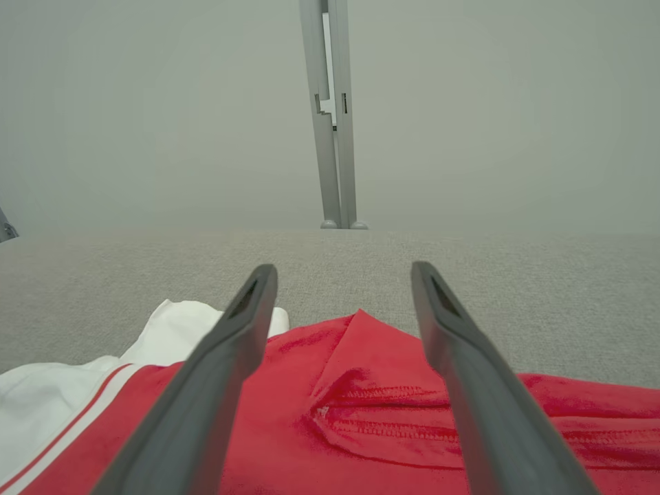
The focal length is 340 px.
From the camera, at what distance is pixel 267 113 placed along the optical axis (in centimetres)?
69.3

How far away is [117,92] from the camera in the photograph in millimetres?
735

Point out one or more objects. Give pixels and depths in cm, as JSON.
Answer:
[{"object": "red cloth", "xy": [359, 405], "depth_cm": 18.2}]

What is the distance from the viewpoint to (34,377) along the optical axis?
0.730ft

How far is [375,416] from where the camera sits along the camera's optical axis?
0.179m

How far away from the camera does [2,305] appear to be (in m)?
0.351

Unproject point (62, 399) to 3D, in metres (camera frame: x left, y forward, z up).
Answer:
(0.167, 0.208, -0.095)

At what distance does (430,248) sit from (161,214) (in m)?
0.740

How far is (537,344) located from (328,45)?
1.926ft

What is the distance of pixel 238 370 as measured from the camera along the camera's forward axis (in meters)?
0.080

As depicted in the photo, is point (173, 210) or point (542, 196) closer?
point (542, 196)

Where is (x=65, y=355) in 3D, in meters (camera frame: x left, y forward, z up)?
(0.218, 0.276, -0.090)

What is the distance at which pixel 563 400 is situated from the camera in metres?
0.177

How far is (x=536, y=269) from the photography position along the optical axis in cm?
33.6

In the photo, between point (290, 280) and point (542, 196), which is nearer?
point (290, 280)

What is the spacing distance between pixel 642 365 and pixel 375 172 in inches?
21.41

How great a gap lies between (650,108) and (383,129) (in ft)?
1.467

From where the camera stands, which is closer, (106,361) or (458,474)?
(458,474)
